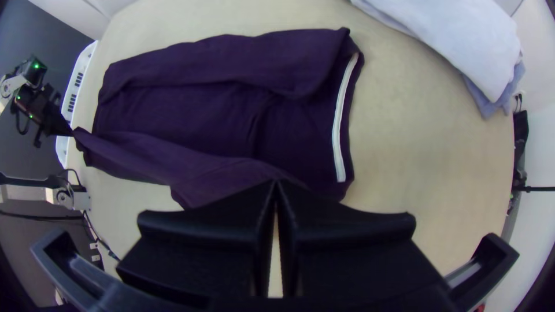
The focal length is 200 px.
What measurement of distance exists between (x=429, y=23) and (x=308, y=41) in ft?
0.537

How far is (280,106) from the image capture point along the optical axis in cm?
22.8

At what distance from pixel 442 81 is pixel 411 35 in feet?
0.253

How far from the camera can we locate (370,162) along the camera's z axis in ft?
0.682

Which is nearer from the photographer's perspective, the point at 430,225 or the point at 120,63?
the point at 430,225

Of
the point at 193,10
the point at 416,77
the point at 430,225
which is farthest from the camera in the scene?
the point at 193,10

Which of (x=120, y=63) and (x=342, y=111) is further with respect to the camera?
(x=120, y=63)

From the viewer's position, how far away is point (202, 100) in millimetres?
257

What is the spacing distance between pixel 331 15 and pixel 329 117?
164 mm

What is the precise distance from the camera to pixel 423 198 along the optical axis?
0.596 ft

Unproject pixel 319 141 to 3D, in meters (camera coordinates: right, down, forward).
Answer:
(0.045, 0.010, 0.214)

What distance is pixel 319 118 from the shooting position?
217 mm

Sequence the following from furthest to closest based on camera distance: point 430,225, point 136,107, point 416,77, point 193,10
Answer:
point 193,10
point 136,107
point 416,77
point 430,225

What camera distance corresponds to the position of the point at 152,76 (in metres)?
0.278

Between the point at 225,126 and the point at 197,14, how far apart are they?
26.7 centimetres

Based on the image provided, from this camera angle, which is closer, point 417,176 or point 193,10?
point 417,176

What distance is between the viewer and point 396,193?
193 millimetres

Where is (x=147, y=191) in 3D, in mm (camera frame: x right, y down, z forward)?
(-229, 104, 282)

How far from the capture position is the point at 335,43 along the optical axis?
210 millimetres

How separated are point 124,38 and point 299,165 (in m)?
0.617

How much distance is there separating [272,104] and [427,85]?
0.207 metres

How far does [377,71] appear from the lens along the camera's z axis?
0.730 feet

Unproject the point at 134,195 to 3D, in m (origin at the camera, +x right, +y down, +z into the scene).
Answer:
(-0.270, 0.119, 0.290)
